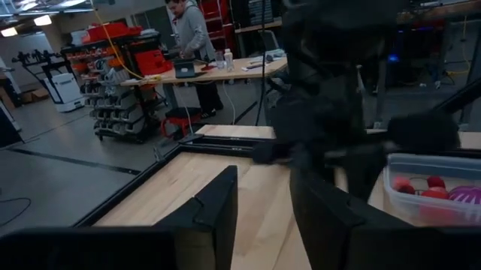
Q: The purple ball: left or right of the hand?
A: Right.
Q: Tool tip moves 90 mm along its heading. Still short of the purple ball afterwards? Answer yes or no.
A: Yes.
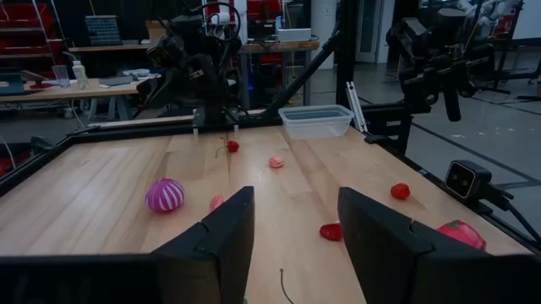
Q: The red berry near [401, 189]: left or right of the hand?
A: Right.
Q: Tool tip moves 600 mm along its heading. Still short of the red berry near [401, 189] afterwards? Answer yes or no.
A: No.
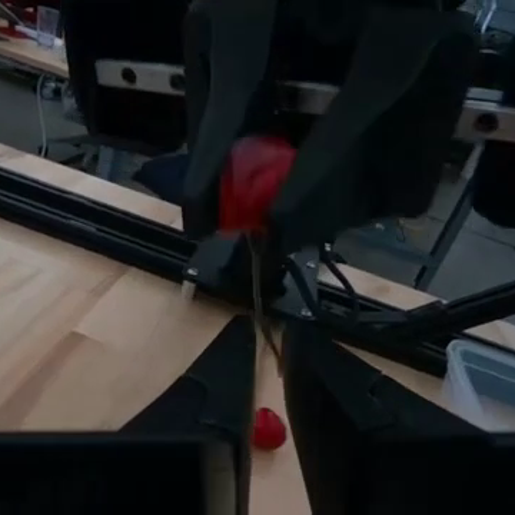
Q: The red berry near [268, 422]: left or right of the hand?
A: Right.
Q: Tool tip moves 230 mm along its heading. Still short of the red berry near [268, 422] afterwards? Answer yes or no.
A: No.
